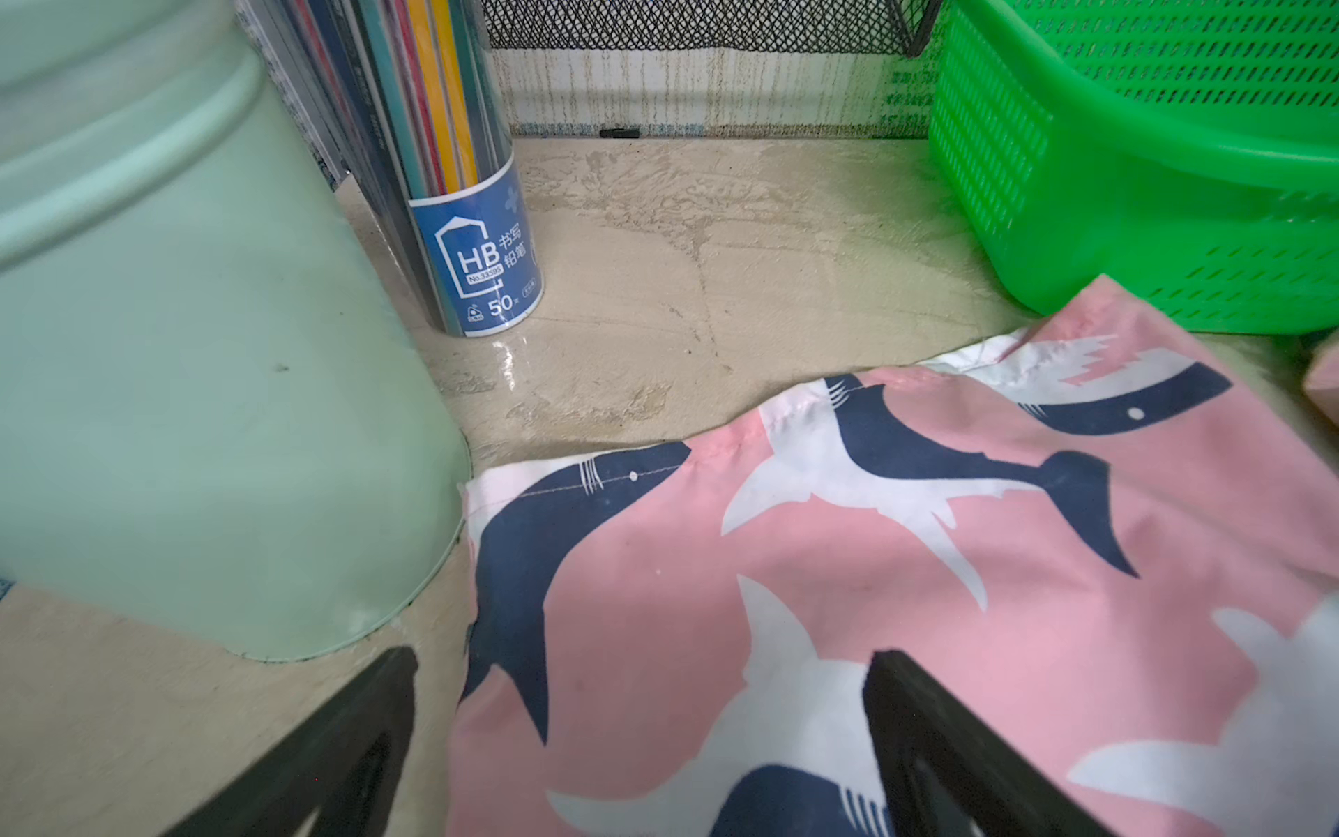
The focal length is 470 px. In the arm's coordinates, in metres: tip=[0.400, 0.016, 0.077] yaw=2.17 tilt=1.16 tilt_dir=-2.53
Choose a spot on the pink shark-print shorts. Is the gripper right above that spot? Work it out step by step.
Pink shark-print shorts: at (1043, 510)
Where the gripper would land: (659, 722)
Error right in the picture ≈ 0.144 m
Error up in the picture ≈ 0.062 m
Picture right, in the arm's axes = (cos(yaw), sin(yaw)) = (cos(2.17), sin(2.17)) = (-0.564, 0.826)
Picture up, in the arm's axes = (-sin(yaw), cos(yaw)) = (-0.826, -0.564)
Move = error right * picture right + error up * picture up = 0.144 * (-0.564, 0.826) + 0.062 * (-0.826, -0.564) = (-0.132, 0.084) m
Goal = tip + move = (0.400, 0.016) + (-0.132, 0.084) = (0.268, 0.100) m
Distance to move = sqrt((-0.132)^2 + 0.084^2) = 0.156 m
Lined up (within 0.02 m)? 0.156 >= 0.02, so no
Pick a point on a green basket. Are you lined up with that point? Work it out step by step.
Green basket: at (1137, 126)
Where the gripper would land: (659, 722)
Error right in the picture ≈ 0.158 m
Error up in the picture ≈ 0.141 m
Picture right, in the arm's axes = (cos(yaw), sin(yaw)) = (cos(2.17), sin(2.17)) = (-0.564, 0.826)
Picture up, in the arm's axes = (-sin(yaw), cos(yaw)) = (-0.826, -0.564)
Move = error right * picture right + error up * picture up = 0.158 * (-0.564, 0.826) + 0.141 * (-0.826, -0.564) = (-0.206, 0.051) m
Goal = tip + move = (0.400, 0.016) + (-0.206, 0.051) = (0.194, 0.067) m
Distance to move = sqrt((-0.206)^2 + 0.051^2) = 0.212 m
Lined up (within 0.02 m)? 0.212 >= 0.02, so no
